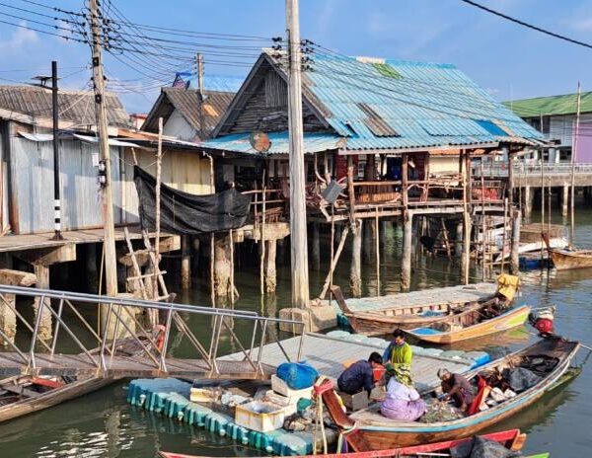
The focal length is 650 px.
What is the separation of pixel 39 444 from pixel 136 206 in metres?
10.9

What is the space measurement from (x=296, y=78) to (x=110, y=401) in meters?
8.55

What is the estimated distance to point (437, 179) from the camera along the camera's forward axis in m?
24.1

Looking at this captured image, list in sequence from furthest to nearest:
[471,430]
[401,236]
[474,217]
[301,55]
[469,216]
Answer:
1. [401,236]
2. [474,217]
3. [469,216]
4. [301,55]
5. [471,430]

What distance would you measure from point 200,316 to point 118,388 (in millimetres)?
6811

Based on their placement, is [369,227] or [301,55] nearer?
[301,55]

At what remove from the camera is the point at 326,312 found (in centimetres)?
1733

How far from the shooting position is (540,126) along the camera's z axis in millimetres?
54625

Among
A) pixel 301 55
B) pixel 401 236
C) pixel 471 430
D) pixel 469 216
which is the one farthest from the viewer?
pixel 401 236

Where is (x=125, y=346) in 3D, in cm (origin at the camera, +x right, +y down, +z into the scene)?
(-366, 253, 1398)

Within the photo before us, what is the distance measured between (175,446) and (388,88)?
18.8 m

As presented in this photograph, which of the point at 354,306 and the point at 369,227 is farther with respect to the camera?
the point at 369,227

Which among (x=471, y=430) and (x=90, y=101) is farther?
(x=90, y=101)

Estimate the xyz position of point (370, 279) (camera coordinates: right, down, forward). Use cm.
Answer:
(283, 193, 2473)

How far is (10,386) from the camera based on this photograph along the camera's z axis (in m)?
12.0

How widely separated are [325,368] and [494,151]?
15.0 meters

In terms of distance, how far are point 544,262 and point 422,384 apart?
56.6 ft

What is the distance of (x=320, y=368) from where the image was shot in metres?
12.8

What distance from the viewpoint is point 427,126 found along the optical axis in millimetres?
23297

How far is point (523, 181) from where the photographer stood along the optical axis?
42312 mm

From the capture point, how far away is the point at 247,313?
11250 mm

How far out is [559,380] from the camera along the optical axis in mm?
13617

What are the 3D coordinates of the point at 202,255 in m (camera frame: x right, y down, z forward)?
(-3.57, 1.00, 24.92)
